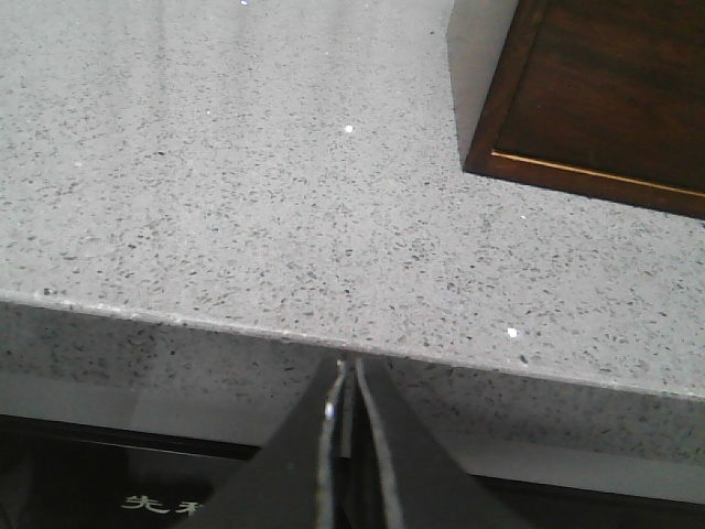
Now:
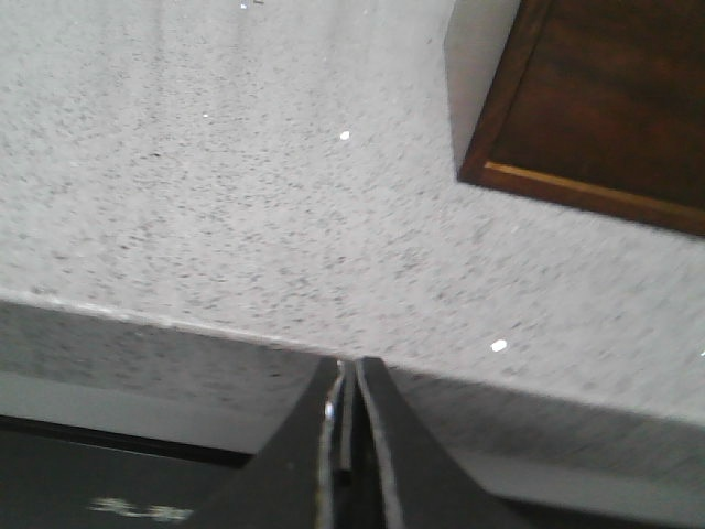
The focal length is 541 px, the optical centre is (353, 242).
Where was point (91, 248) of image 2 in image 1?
[99, 248]
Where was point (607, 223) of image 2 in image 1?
[617, 208]
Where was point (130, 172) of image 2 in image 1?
[135, 171]
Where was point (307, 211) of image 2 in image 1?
[313, 205]
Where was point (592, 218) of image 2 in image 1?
[601, 204]
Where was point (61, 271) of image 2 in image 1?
[69, 272]
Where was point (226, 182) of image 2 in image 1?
[231, 178]
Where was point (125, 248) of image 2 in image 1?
[132, 247]
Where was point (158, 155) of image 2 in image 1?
[162, 154]
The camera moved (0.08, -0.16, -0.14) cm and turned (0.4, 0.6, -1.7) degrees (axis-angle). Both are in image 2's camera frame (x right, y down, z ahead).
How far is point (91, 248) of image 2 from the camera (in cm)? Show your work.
In image 1: (99, 248)
Lens distortion: small
With the camera's turn undone = (99, 248) rotated by (-0.4, -0.6, 1.7) degrees = (92, 244)
Shift in y = 244 - 248 = -4 px, too small to triangulate
Depth by eye ~ 19.9 cm
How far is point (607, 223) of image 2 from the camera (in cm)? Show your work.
In image 1: (617, 208)
Lens distortion: small
With the camera's turn undone = (617, 208) rotated by (-0.4, -0.6, 1.7) degrees = (611, 220)
Shift in x = 611 - 607 = 4 px, too small to triangulate
Depth by eye ~ 28.4 cm
